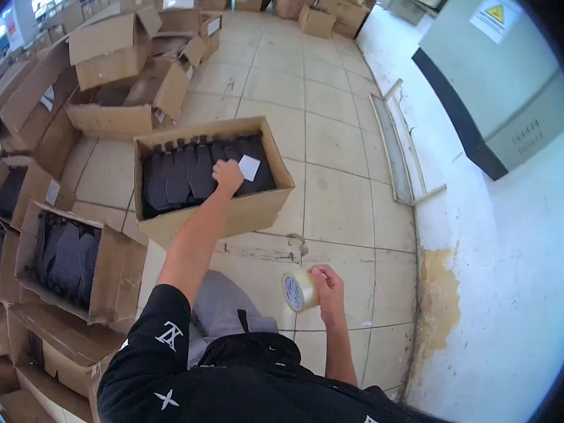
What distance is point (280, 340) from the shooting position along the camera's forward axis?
0.491m

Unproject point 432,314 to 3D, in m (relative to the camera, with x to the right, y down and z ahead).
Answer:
(0.834, 0.541, 0.861)

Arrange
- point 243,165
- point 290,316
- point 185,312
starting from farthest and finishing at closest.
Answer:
point 290,316, point 243,165, point 185,312

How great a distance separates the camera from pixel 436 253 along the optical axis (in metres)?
0.941

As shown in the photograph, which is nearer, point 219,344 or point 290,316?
point 219,344

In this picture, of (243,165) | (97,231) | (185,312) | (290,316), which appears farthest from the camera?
(290,316)

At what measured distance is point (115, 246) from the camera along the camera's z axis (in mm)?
499

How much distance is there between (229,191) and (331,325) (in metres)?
0.388

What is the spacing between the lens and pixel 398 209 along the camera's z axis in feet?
3.798

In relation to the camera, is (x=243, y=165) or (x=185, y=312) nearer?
(x=185, y=312)

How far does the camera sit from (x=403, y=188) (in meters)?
1.180

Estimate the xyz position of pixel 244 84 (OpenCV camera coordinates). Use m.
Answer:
(-0.227, -0.817, 1.206)

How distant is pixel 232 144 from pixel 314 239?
0.533 m

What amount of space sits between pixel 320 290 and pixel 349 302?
581mm

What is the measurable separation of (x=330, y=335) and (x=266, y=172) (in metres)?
0.518

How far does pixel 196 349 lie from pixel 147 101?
3.181 ft

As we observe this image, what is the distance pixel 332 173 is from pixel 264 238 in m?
0.516

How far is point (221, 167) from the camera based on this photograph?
1.960ft

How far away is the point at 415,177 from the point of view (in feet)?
3.910

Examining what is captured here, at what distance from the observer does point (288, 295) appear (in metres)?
0.489

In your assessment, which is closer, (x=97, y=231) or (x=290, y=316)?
(x=97, y=231)

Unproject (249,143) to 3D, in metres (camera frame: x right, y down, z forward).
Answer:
(-0.110, -0.238, 0.720)

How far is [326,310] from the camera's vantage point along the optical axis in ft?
1.359
